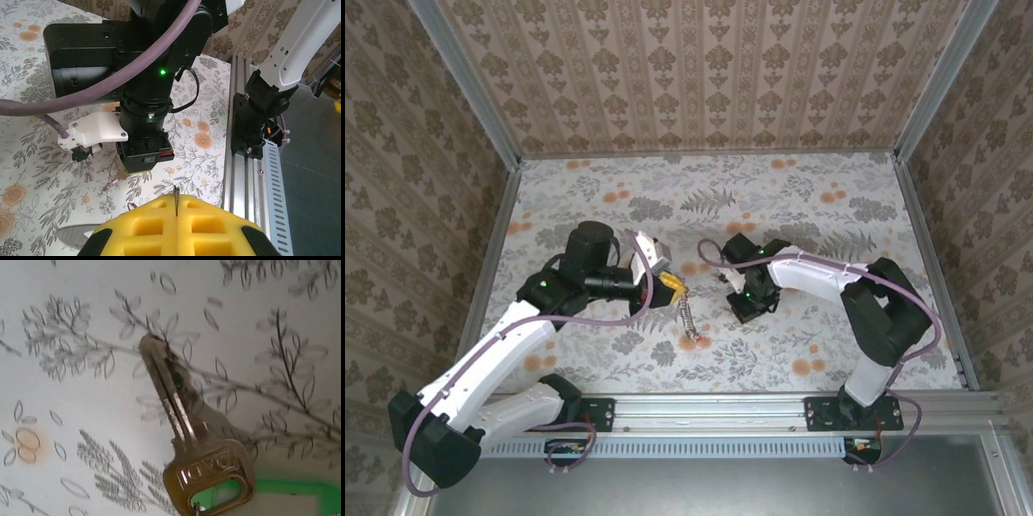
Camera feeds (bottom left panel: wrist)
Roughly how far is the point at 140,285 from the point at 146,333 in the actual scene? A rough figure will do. About 12 millimeters
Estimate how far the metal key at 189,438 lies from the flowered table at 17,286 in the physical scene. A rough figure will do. About 63 millimeters
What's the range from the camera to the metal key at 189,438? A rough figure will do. About 93 millimeters
